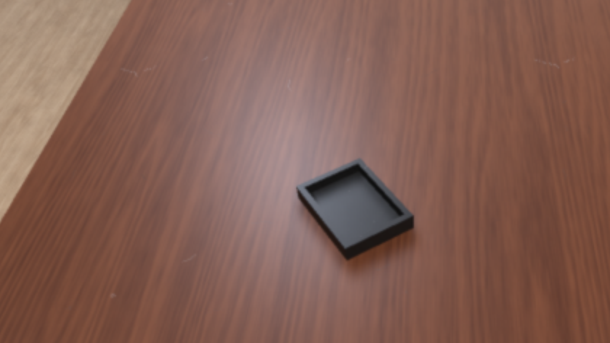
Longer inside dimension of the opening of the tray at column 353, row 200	6 cm
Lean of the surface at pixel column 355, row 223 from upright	90°
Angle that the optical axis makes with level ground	41°
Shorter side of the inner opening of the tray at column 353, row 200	4 cm
